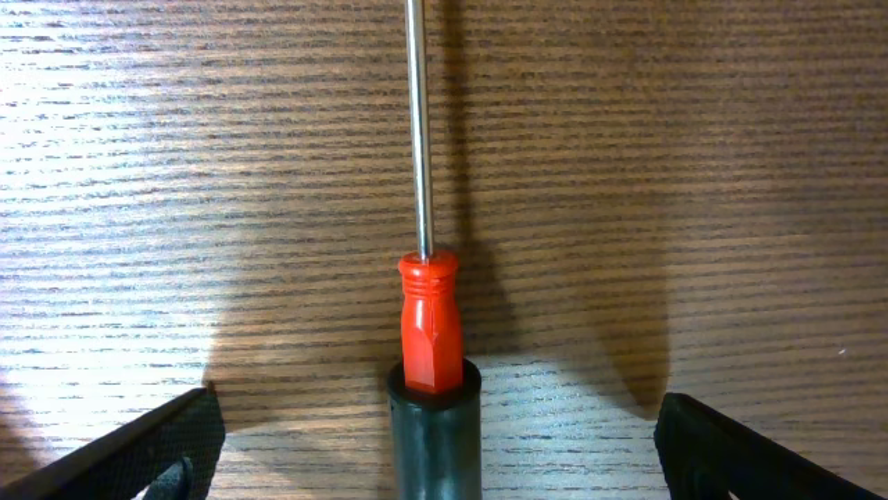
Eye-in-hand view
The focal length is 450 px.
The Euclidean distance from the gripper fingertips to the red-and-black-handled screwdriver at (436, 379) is 2 centimetres.
